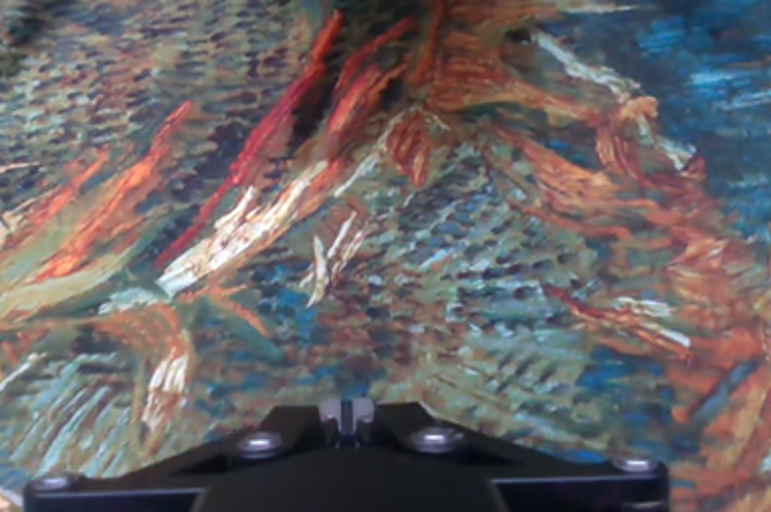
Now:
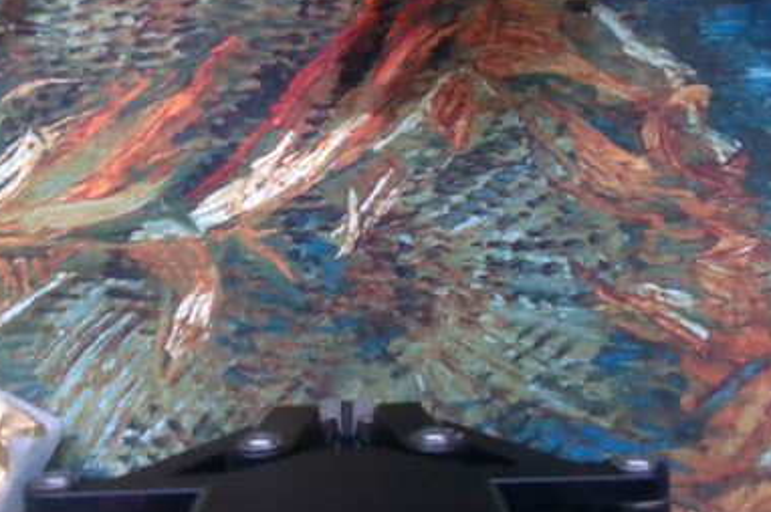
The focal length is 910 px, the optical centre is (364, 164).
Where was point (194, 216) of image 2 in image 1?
[162, 282]
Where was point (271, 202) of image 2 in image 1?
[237, 259]
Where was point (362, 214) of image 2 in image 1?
[329, 260]
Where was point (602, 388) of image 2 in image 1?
[590, 409]
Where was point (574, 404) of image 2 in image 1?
[564, 429]
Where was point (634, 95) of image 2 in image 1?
[584, 114]
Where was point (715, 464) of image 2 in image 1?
[716, 475]
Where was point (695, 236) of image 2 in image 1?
[663, 244]
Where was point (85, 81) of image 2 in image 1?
[45, 163]
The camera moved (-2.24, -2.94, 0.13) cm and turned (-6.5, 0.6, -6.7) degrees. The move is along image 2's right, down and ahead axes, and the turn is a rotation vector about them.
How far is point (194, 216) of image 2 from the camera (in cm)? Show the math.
Same point in image 1: (162, 282)
Lens distortion: small
Without the rotation = (162, 282) rotated by (6.5, -0.6, 6.7) degrees = (147, 154)
Parallax in y = 154 - 216 = -62 px
Pixels from centre = 154 - 164 = -10 px
Depth = (focal length * move down - pixels from centre * move ahead) / parallax = (910 * (-2.94) - (-10) * 0.13) / (-62) = (-2675.4 - (-1.3)) / (-62) = -2674.1 / (-62) = 43.1 cm
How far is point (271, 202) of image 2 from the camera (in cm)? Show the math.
Same point in image 1: (237, 259)
Lens distortion: small
Without the rotation = (237, 259) rotated by (6.5, -0.6, 6.7) degrees = (224, 140)
Parallax in y = 140 - 202 = -62 px
Pixels from centre = 140 - 164 = -24 px
Depth = (focal length * move down - pixels from centre * move ahead) / parallax = (910 * (-2.94) - (-24) * 0.13) / (-62) = (-2675.4 - (-3.12)) / (-62) = -2672.28 / (-62) = 43.1 cm
